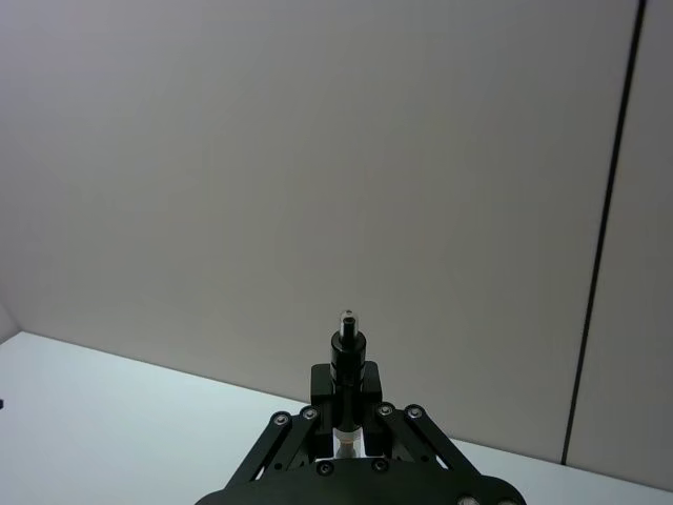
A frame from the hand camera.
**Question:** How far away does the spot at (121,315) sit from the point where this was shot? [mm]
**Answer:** approximately 659 millimetres

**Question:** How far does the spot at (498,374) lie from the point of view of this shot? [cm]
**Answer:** approximately 40.0 centimetres

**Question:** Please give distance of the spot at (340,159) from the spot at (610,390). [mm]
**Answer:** approximately 310 millimetres

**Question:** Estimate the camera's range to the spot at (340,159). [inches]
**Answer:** approximately 13.9 inches

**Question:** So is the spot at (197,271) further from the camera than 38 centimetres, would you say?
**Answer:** yep

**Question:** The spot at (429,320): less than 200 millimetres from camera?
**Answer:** nope

